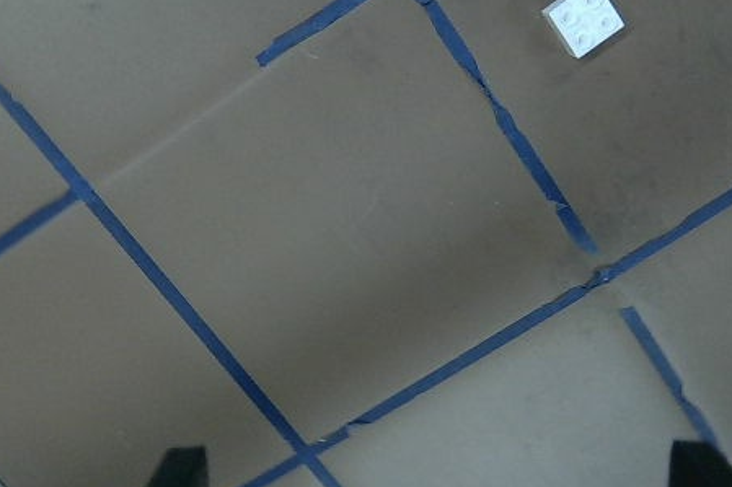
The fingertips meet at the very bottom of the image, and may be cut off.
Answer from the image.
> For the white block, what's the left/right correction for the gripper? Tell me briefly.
For the white block: 10.4 centimeters to the right.
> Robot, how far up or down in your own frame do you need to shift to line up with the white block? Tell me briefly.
Just 13.1 centimeters up.
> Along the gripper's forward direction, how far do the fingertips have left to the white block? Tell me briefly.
Around 28.4 centimeters forward.
